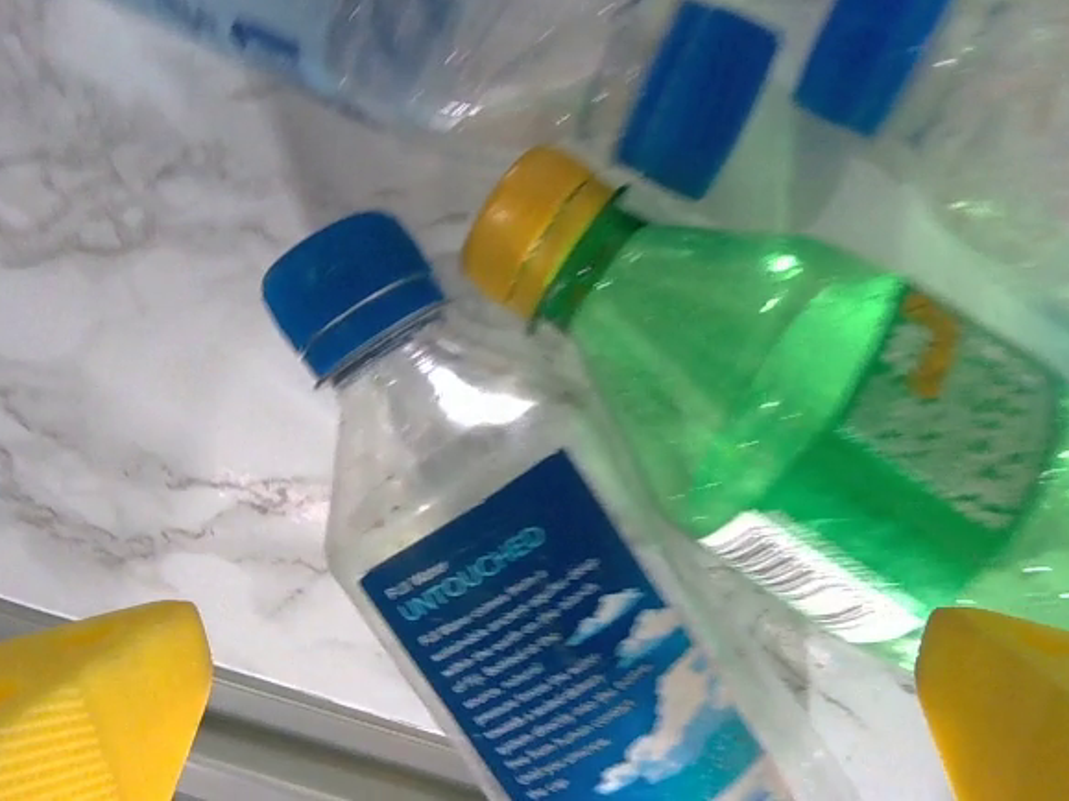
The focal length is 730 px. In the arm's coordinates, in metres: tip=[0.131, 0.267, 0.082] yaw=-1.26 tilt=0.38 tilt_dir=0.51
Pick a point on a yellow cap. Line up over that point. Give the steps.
Yellow cap: pixel (532, 229)
Spot straight below the gripper: (573, 592)
Gap right in the image ≈ -0.008 m
Gap up in the image ≈ 0.056 m
Image right, in the arm's axes = (cos(yaw), sin(yaw)) = (cos(-1.26), sin(-1.26)) = (0.306, -0.952)
Image up, in the arm's axes = (-sin(yaw), cos(yaw)) = (0.952, 0.306)
Move = gap right * image right + gap up * image up = -0.008 * (0.306, -0.952) + 0.056 * (0.952, 0.306) = (0.051, 0.025) m
Target = tip + move = (0.131, 0.267) + (0.051, 0.025) = (0.182, 0.292) m
Length of the move = sqrt(0.051^2 + 0.025^2) = 0.057 m
Already lined up (within 0.02 m)? 0.057 >= 0.02, so no
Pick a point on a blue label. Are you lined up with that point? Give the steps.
Blue label: pixel (523, 637)
Spot straight below the gripper: (573, 592)
Gap right in the image ≈ -0.008 m
Gap up in the image ≈ -0.007 m
Image right, in the arm's axes = (cos(yaw), sin(yaw)) = (cos(-1.26), sin(-1.26)) = (0.306, -0.952)
Image up, in the arm's axes = (-sin(yaw), cos(yaw)) = (0.952, 0.306)
Move = gap right * image right + gap up * image up = -0.008 * (0.306, -0.952) + (-0.007) * (0.952, 0.306) = (-0.009, 0.005) m
Target = tip + move = (0.131, 0.267) + (-0.009, 0.005) = (0.122, 0.272) m
Length of the move = sqrt((-0.009)^2 + 0.005^2) = 0.010 m
Lined up (within 0.02 m)? 0.010 < 0.02, so yes
